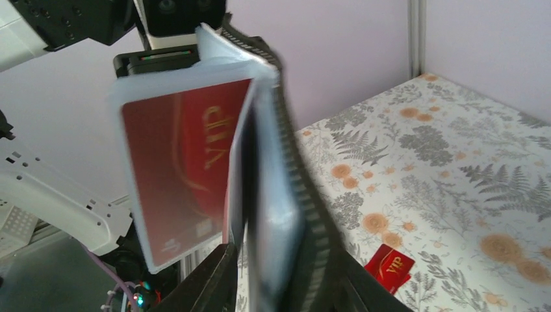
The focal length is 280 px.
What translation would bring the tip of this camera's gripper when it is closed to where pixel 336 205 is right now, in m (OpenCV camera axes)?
(0.112, 0.056, 0.438)

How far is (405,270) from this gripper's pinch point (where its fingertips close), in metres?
0.39

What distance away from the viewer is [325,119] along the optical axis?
2.480ft

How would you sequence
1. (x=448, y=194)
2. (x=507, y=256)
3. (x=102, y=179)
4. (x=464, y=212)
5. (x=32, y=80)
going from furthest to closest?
(x=102, y=179)
(x=32, y=80)
(x=448, y=194)
(x=464, y=212)
(x=507, y=256)

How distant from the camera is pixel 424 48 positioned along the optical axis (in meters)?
0.74

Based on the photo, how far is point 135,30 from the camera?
1.830 ft

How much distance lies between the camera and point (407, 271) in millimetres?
406

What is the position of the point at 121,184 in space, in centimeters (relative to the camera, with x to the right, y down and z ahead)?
(-41.5, 6.9, 74.3)

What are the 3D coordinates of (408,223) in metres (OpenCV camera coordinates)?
(0.219, 0.109, 0.462)

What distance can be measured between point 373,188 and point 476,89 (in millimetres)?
376

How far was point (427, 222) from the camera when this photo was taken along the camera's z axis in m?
0.45

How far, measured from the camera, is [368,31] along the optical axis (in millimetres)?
698

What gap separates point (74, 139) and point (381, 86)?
0.80 meters

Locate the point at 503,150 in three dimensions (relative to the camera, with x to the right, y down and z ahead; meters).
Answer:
(0.418, -0.015, 0.508)

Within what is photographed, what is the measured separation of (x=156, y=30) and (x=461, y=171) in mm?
540

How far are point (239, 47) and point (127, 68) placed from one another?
9.0 centimetres

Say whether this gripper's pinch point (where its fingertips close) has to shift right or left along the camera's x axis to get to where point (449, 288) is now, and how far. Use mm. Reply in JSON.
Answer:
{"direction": "right", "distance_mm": 232}

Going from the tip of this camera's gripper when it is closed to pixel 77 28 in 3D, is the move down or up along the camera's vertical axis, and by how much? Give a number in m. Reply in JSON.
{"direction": "up", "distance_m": 0.134}

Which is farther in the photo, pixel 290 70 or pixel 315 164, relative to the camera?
pixel 290 70

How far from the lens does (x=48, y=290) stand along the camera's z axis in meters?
0.59

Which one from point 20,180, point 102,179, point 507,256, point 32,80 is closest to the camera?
point 20,180

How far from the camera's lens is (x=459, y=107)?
0.63m

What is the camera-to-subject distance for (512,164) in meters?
0.48

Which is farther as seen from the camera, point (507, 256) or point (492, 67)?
point (492, 67)

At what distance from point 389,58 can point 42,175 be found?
78.9 cm

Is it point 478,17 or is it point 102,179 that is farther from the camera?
point 102,179

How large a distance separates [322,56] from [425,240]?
0.48m
